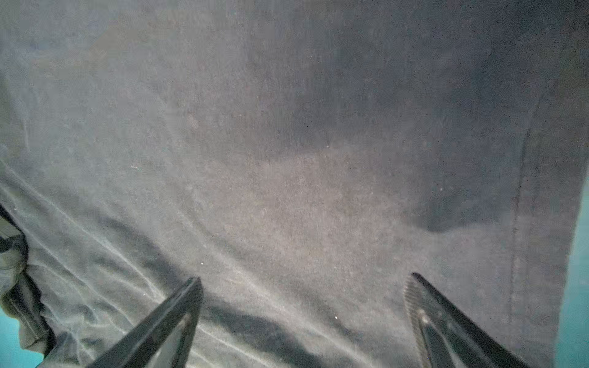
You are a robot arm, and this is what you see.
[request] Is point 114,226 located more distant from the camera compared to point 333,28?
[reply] yes
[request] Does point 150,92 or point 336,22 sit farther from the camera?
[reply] point 150,92
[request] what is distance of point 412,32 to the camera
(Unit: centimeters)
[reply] 10.3 cm
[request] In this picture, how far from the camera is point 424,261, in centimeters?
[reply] 13.0 cm
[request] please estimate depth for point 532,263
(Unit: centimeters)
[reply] 11.5 cm
